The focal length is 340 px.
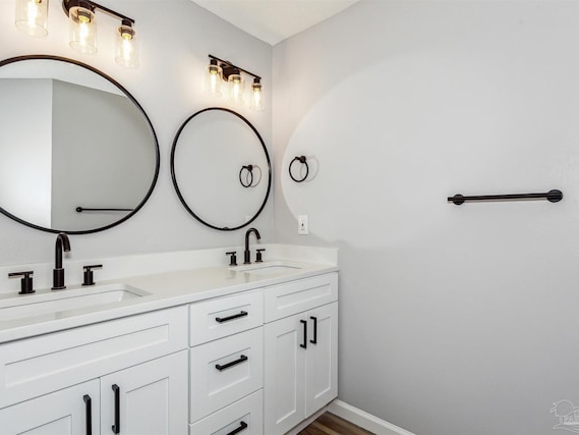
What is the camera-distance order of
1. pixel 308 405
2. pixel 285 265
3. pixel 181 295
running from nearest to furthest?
pixel 181 295, pixel 308 405, pixel 285 265

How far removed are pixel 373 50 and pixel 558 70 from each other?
2.88ft

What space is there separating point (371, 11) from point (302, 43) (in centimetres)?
51

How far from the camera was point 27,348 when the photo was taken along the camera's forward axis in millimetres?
899

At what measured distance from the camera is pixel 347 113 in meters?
2.00

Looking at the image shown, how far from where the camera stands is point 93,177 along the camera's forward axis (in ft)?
5.04

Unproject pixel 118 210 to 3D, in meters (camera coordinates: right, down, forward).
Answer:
(-0.83, -0.03, 1.61)

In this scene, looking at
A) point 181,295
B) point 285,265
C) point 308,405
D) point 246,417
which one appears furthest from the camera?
point 285,265

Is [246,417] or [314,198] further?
[314,198]

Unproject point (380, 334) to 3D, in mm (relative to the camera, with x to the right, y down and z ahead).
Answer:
(498, 644, 1862)

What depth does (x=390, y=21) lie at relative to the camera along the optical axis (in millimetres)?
1833

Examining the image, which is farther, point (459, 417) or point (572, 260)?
point (459, 417)

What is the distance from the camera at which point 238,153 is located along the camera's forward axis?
7.26ft

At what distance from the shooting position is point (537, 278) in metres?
1.40

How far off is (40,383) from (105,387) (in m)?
0.18

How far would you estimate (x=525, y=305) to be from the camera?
4.69 feet

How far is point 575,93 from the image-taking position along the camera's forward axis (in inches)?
52.0

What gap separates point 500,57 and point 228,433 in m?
1.99

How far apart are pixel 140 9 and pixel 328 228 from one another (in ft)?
5.10

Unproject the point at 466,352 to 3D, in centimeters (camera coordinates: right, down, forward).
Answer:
(82, 63, 158)

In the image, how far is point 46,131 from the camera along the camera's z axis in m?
1.39

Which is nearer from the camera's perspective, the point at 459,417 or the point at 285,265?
the point at 459,417

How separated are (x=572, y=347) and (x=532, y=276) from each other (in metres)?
0.29
